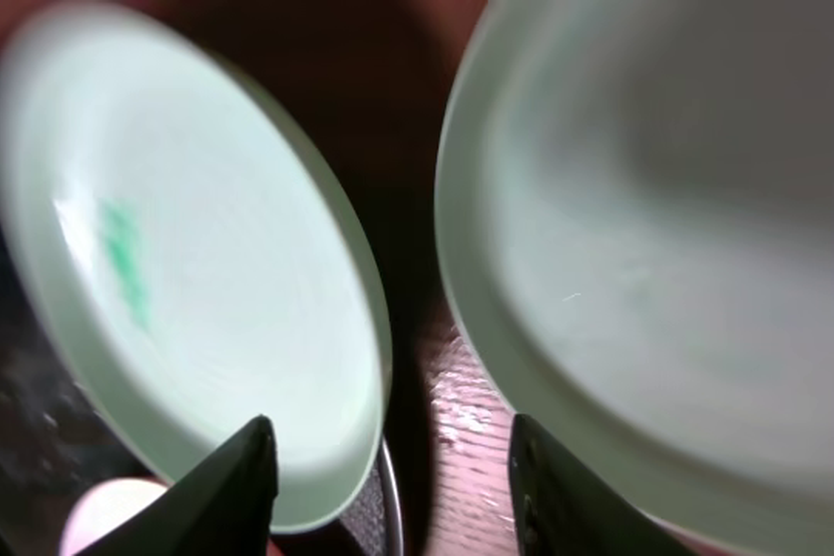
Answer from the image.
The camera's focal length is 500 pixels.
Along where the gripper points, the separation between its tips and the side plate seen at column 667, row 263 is 6.4 centimeters.
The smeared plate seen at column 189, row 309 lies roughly 15.9 centimeters from the fingertips.
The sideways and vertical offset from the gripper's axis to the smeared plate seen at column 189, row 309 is 8.9 centimeters left and 3.6 centimeters down.
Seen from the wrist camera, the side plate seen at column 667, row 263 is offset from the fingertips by 8.3 centimeters right.
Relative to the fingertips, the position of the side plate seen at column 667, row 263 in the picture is higher.
